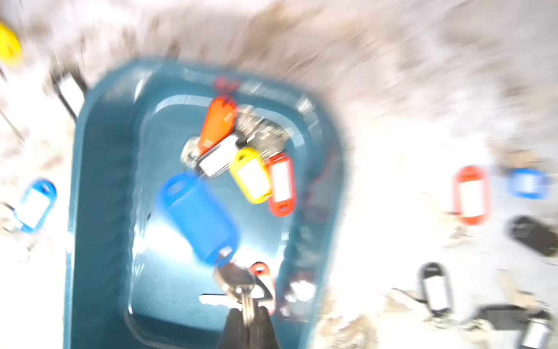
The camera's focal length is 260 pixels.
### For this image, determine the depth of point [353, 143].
230 mm

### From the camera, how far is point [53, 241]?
217 mm

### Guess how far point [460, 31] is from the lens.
222 mm

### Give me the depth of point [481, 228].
258 mm

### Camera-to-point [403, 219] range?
248 mm

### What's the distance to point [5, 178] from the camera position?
202 mm

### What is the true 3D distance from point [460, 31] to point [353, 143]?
112 mm

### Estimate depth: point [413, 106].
229 mm

